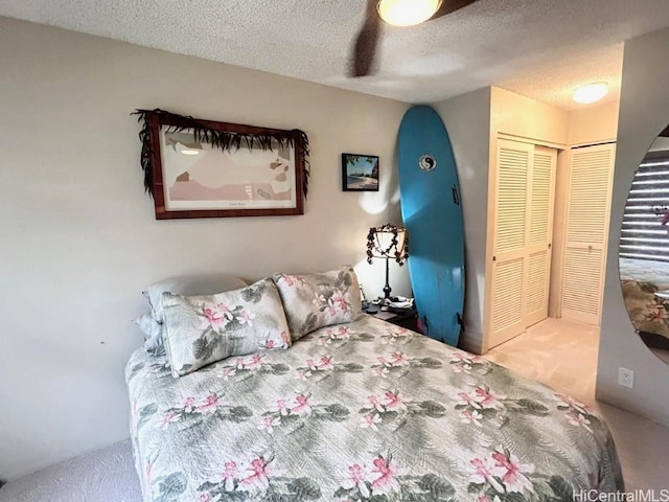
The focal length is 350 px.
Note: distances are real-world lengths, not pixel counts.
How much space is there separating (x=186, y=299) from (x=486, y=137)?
2.51 meters

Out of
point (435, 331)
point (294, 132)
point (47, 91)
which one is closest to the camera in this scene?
point (47, 91)

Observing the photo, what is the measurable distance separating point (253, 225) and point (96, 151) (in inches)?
38.0

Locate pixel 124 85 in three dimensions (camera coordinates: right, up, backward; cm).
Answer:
(-115, 91, -190)

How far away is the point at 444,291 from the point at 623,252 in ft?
4.21

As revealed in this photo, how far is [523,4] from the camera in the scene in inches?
62.9

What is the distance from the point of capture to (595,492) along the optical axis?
1.03 metres

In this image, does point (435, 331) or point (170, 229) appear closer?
point (170, 229)

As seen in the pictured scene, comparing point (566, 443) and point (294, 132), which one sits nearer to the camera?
point (566, 443)

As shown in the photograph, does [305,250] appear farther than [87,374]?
Yes

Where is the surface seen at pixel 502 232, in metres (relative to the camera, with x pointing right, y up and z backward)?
(1.50, 0.16, -3.08)

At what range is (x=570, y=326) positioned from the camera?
3.65 meters

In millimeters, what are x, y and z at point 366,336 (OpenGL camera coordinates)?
(186, -498, -2018)

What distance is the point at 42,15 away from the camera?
1.62 m

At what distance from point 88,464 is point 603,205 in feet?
15.1

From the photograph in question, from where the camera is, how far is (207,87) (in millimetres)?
2150

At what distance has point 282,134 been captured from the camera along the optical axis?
2422 millimetres

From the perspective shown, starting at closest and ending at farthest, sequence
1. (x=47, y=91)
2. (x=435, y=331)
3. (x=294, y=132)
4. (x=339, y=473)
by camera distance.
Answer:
(x=339, y=473) → (x=47, y=91) → (x=294, y=132) → (x=435, y=331)

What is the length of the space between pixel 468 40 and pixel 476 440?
1986mm

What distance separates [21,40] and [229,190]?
1.19 meters

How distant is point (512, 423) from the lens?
46.2 inches

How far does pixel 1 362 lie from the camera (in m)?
1.72

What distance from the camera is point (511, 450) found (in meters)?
1.05
